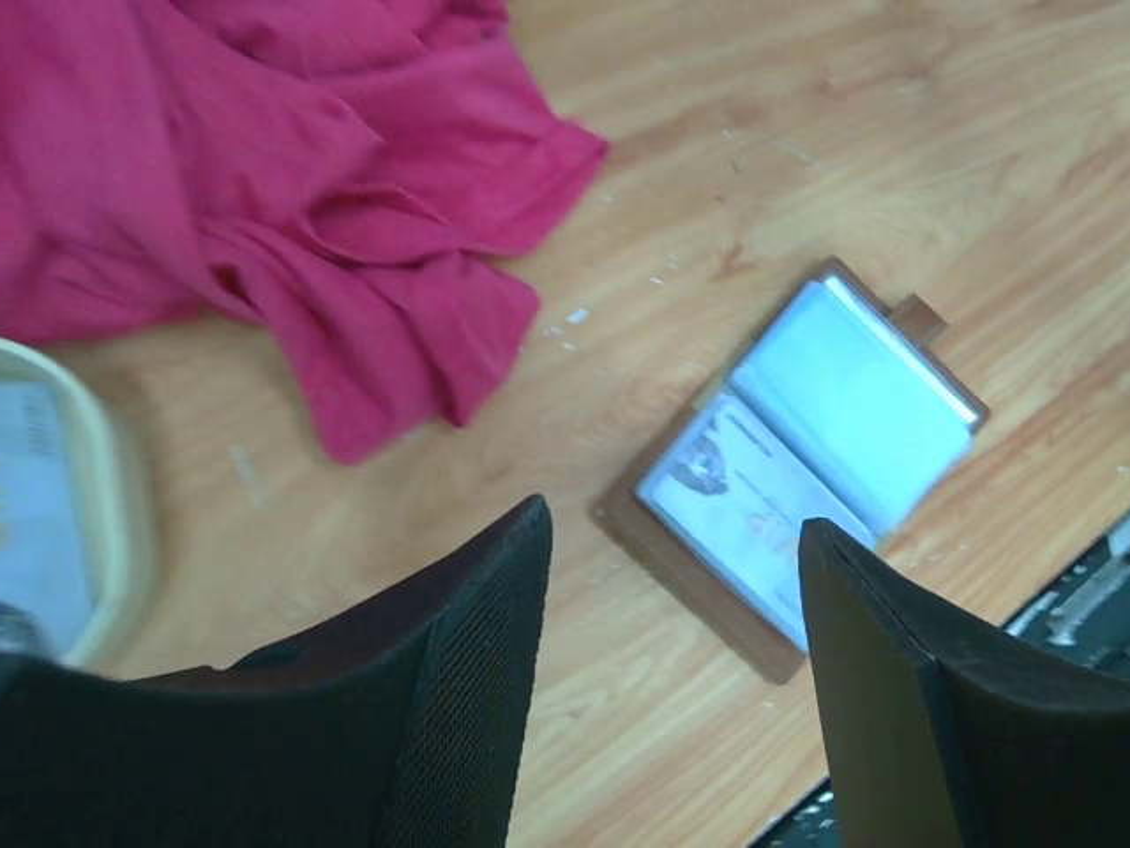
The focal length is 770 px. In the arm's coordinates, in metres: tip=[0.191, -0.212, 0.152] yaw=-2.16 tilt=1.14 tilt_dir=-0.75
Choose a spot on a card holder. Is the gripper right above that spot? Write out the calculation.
Card holder: pixel (698, 582)
Spot straight below the gripper: (543, 569)
Offset right in the image ≈ 0.058 m
Offset up in the image ≈ -0.004 m
Image right, in the arm's axes = (cos(yaw), sin(yaw)) = (cos(-2.16), sin(-2.16)) = (-0.556, -0.831)
Image up, in the arm's axes = (-sin(yaw), cos(yaw)) = (0.831, -0.556)
Move = offset right × image right + offset up × image up = 0.058 × (-0.556, -0.831) + (-0.004) × (0.831, -0.556) = (-0.036, -0.046) m
Target = tip + move = (0.191, -0.212) + (-0.036, -0.046) = (0.155, -0.258) m
Distance to move = √((-0.036)² + (-0.046)²) = 0.058 m
Lined up (within 0.02 m)? 0.058 ≥ 0.02, so no
